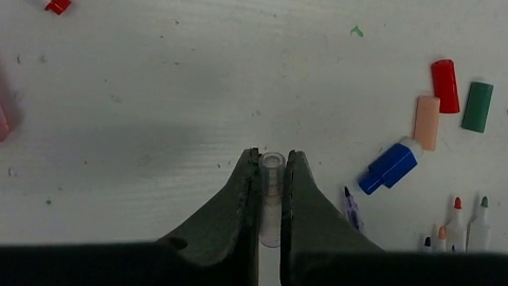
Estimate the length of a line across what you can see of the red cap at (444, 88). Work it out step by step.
Actual size ≈ 3.0 cm
Edge pixels: (441, 60), (448, 112)
Apparent size = sqrt((448 - 441)^2 + (112 - 60)^2) = 52 px
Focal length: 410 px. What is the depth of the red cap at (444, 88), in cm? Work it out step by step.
Depth = focal length * actual size / apparent size = 410 * 3.0 / 52 = 23.7 cm
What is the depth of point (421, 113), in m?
0.24
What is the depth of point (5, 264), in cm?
3.2
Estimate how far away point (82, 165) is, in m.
0.17
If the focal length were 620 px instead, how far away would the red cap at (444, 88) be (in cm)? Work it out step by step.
Depth = focal length * actual size / apparent size = 620 * 3.0 / 52 = 35.8 cm
